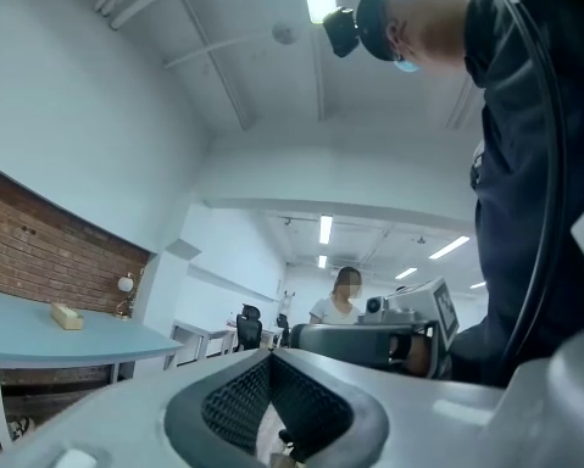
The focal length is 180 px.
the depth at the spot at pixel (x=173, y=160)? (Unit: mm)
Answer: Approx. 1616 mm.
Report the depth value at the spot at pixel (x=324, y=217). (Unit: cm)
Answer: Approx. 307.6 cm.
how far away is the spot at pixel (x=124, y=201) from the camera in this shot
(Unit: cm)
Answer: Approx. 114.1 cm.
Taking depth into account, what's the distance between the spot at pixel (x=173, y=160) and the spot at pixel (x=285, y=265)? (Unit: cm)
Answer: Approx. 495.0 cm.
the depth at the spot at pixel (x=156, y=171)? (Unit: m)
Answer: Approx. 1.429 m.
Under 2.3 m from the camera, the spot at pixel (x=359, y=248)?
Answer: No.
